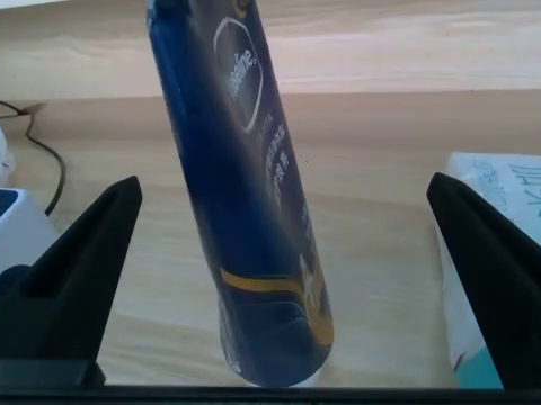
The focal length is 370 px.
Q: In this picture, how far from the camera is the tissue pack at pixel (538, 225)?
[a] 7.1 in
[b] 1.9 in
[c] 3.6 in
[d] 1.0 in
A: [a]
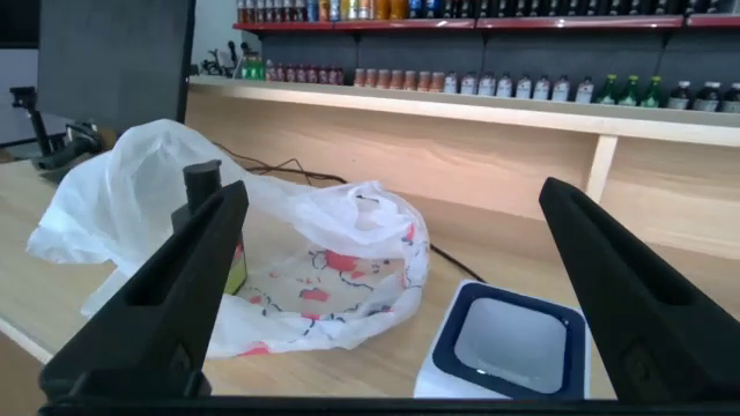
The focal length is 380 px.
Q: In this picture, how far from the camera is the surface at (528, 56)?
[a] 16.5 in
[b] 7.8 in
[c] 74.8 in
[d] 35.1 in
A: [c]
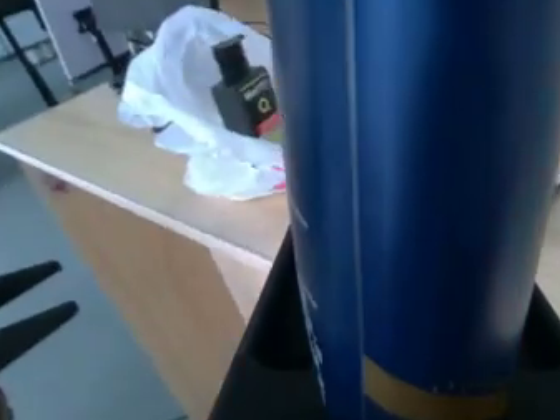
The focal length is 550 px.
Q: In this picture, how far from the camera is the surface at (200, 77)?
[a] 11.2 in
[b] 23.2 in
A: [b]
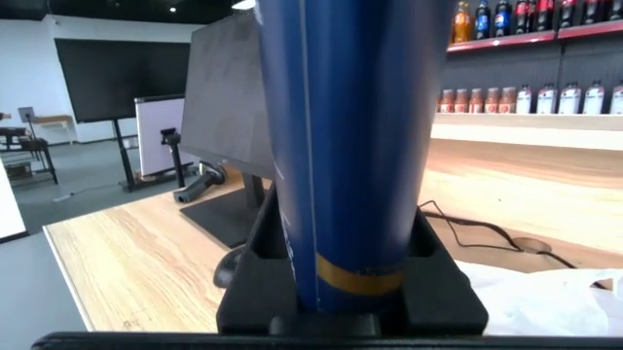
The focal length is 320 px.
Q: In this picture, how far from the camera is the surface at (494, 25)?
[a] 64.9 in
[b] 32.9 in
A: [a]
